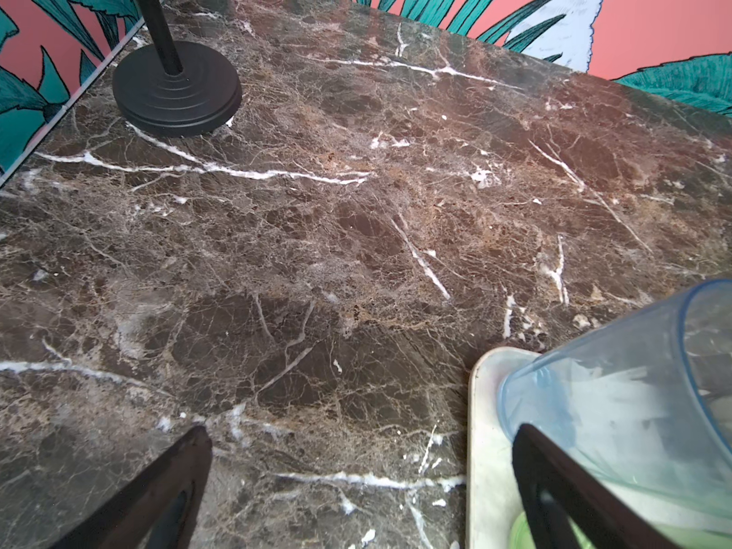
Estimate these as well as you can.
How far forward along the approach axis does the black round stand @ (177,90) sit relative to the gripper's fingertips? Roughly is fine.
About 0.27 metres
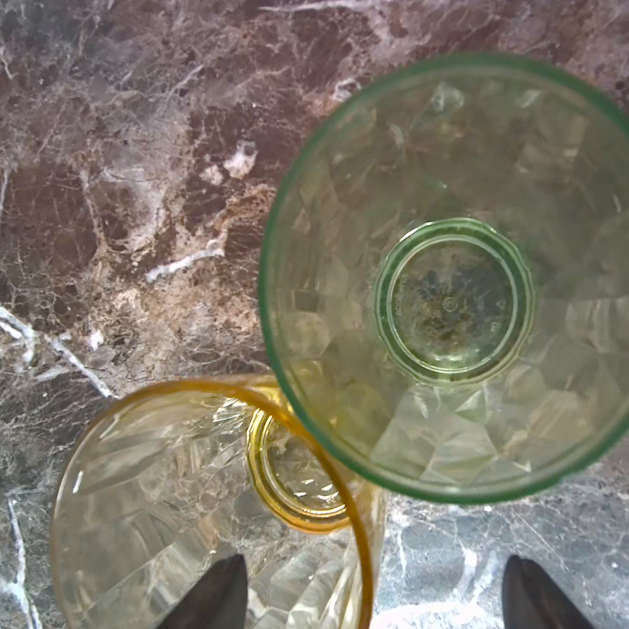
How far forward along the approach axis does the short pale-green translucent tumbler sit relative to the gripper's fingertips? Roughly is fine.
About 0.10 metres
